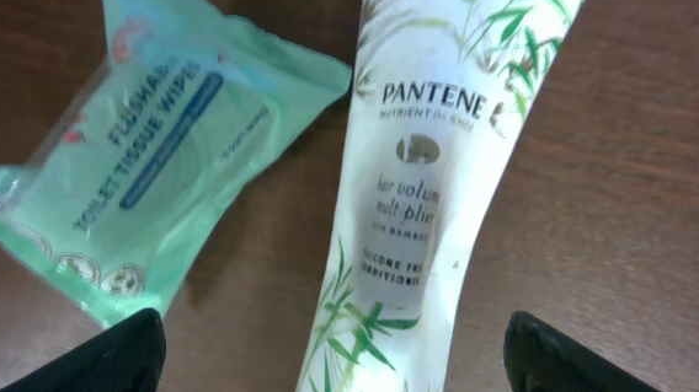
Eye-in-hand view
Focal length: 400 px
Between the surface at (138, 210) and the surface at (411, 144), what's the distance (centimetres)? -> 8.6 cm
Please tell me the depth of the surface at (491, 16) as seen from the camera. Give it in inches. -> That's 4.5 in.
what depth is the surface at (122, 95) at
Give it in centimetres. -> About 10.7 cm.
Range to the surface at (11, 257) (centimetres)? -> It's about 17.6 cm away.
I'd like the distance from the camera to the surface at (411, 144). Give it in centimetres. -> Roughly 11.3 cm.
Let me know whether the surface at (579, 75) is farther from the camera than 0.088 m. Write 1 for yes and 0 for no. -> 1
